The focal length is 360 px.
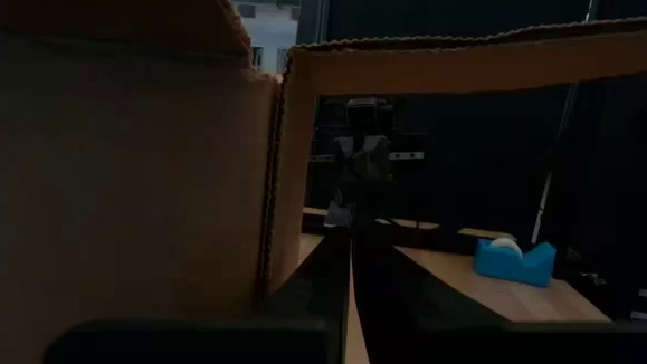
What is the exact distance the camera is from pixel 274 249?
78 millimetres

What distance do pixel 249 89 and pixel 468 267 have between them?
0.645 m

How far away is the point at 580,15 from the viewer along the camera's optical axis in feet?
3.154

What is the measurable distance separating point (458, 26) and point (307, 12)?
0.427 metres

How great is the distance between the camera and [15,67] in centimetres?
6.1

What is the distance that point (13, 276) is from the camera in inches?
2.65

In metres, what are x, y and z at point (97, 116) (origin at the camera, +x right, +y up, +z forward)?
(-0.040, 0.012, 0.063)

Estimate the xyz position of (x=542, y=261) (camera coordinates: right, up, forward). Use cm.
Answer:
(34.0, -12.4, 56.7)

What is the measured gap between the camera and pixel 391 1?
3.280 ft

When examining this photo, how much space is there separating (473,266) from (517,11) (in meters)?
0.733

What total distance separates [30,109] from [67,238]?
2.4cm

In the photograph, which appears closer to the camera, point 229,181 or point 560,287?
point 229,181

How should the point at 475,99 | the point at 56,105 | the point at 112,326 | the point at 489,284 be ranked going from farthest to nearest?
1. the point at 475,99
2. the point at 489,284
3. the point at 56,105
4. the point at 112,326

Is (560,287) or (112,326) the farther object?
(560,287)

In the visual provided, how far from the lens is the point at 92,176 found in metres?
0.064

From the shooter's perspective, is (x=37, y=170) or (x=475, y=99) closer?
(x=37, y=170)

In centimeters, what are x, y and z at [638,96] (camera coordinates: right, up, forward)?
(71.3, 19.4, 82.7)

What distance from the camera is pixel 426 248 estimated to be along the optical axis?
0.704 meters

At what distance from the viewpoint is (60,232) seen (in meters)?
0.066

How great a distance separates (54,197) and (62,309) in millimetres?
23

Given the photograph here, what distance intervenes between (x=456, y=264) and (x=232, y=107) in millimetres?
649

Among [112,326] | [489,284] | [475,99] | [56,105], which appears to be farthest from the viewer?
[475,99]

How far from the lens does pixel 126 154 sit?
2.53 inches
